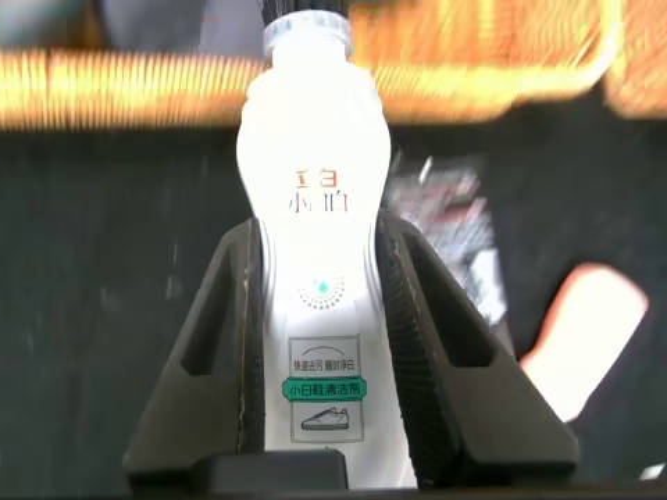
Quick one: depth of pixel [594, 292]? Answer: around 31.0 centimetres
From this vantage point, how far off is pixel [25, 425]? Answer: around 21.9 centimetres
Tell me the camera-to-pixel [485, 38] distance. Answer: around 28.0 centimetres
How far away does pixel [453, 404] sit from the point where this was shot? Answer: around 7.4 centimetres
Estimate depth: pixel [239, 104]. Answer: around 20.6 centimetres
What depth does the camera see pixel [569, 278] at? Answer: around 32.5 centimetres
